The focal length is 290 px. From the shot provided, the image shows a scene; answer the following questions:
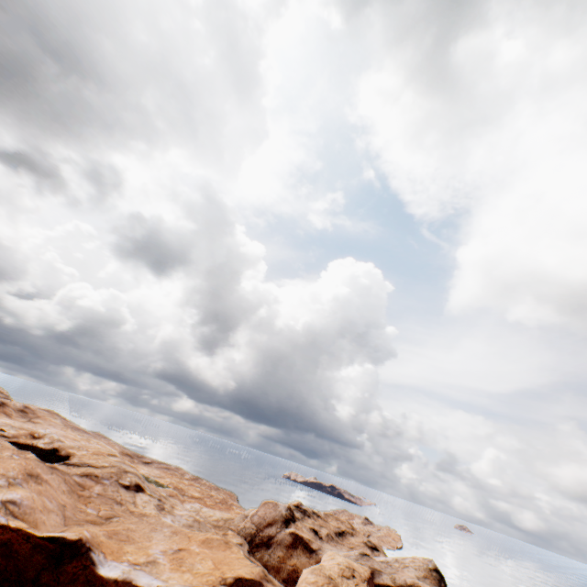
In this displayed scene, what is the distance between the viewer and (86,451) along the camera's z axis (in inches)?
1334

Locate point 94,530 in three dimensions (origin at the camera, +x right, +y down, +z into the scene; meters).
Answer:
(-14.33, 17.12, 21.19)

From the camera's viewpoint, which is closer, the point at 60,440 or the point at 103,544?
the point at 103,544

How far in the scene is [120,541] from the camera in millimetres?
22156

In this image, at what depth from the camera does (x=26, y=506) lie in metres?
19.6

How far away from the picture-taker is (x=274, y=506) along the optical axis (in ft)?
131

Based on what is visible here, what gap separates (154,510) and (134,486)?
382 cm

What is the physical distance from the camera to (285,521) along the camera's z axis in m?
37.8

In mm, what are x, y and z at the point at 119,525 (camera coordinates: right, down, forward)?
(-14610, 19468, 24672)

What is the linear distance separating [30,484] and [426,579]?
127ft

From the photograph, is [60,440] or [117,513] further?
[60,440]

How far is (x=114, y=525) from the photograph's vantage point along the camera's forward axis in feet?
80.6

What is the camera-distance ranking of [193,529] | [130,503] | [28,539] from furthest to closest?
[193,529] > [130,503] > [28,539]

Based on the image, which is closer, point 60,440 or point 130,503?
point 130,503

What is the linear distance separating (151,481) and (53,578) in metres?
30.9

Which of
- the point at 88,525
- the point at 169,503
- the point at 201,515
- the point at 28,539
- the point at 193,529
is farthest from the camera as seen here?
the point at 201,515

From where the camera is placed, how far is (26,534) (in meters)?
17.5

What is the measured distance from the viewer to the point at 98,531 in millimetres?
22000

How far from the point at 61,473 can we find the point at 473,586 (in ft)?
332

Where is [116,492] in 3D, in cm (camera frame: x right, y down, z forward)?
(-1738, 1964, 2889)

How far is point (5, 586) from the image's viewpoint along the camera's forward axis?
17453mm

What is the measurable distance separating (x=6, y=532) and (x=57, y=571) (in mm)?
3796

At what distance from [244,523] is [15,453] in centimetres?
2905
